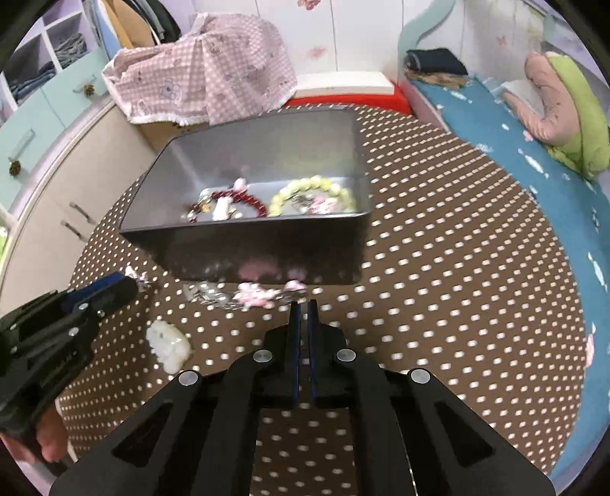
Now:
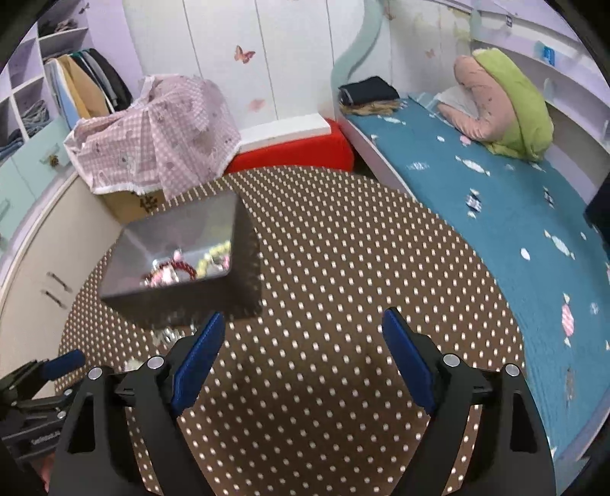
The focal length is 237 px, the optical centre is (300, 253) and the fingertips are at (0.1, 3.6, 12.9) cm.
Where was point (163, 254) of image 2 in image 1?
[218, 182]
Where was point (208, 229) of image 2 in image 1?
[286, 157]
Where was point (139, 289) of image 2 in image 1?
[180, 223]
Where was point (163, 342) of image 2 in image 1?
[200, 299]
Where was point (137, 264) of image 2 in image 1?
[180, 192]
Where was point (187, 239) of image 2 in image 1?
[255, 166]
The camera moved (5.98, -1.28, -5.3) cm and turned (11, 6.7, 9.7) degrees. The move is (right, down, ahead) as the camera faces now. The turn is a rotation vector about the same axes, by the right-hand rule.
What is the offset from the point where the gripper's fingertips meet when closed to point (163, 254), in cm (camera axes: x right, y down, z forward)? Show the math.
Match in image 1: (218, 182)
Lens distortion: too large to triangulate
Depth by eye ≈ 24.5 cm
Right of the camera ≈ -16.2 cm
Down from the camera ≈ 0.1 cm
Offset = (right, down, depth) - fingertips = (-16.2, 0.1, 24.5) - (0.1, 3.6, 12.9) = (-16.3, -3.5, 11.6) cm
Between the fingers? no
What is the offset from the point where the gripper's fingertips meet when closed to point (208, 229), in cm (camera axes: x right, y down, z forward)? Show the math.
Match in image 1: (286, 157)
Lens distortion: too large to triangulate
Depth by eye ≈ 22.5 cm
Right of the camera ≈ -9.3 cm
Down from the camera ≈ -2.5 cm
Offset = (right, down, depth) - fingertips = (-9.3, -2.5, 22.5) - (0.1, 3.6, 12.9) = (-9.4, -6.1, 9.6) cm
Between the fingers? no
